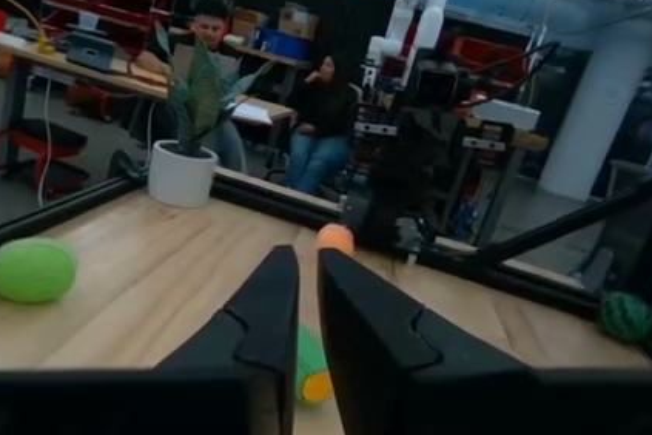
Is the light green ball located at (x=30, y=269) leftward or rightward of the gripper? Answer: Should be left.
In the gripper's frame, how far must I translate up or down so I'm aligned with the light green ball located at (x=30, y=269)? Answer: Move 14.7 cm down.
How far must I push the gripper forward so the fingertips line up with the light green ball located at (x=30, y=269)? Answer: Around 26.5 cm forward.
